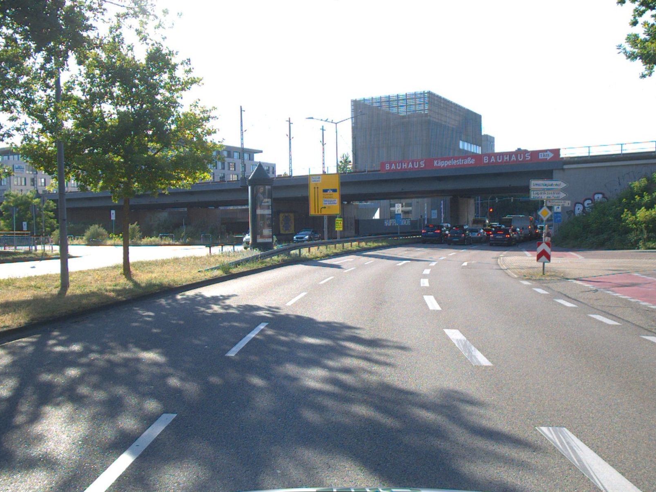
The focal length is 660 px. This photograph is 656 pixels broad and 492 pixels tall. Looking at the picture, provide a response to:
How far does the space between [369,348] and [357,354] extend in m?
0.48

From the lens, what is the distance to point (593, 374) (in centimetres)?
785

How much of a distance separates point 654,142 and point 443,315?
4685 centimetres

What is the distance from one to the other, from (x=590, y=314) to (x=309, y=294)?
6922mm

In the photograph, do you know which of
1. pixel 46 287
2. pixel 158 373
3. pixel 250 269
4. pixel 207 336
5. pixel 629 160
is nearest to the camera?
pixel 158 373

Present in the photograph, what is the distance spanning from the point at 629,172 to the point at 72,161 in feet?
154

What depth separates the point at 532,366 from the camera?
825 cm

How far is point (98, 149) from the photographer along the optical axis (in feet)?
65.6

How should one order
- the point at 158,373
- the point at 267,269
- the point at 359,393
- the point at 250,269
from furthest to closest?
1. the point at 267,269
2. the point at 250,269
3. the point at 158,373
4. the point at 359,393

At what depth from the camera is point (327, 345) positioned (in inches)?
381

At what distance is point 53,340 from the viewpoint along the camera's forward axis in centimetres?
955

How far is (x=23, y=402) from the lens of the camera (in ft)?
20.2

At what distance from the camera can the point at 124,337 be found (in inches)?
394

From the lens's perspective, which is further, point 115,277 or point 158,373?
point 115,277

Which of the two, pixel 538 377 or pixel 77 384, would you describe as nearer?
pixel 77 384

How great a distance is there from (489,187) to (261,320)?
181 feet

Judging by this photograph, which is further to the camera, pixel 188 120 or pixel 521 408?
pixel 188 120

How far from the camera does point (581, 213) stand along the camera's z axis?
5646 centimetres

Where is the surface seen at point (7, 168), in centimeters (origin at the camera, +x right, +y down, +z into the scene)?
(-644, -148, 1334)

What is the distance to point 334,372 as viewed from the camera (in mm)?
7748

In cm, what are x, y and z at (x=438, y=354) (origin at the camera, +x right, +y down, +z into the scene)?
(152, 142, 910)

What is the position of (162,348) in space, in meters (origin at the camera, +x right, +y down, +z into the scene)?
(-2.25, 1.34, 9.06)

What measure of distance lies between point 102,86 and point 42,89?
8122 millimetres
